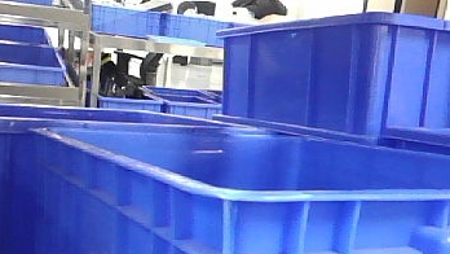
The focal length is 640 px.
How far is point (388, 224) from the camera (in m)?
0.301
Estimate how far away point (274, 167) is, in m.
0.775
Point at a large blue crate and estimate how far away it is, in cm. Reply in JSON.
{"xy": [379, 70], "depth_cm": 84.9}
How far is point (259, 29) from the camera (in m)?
1.080
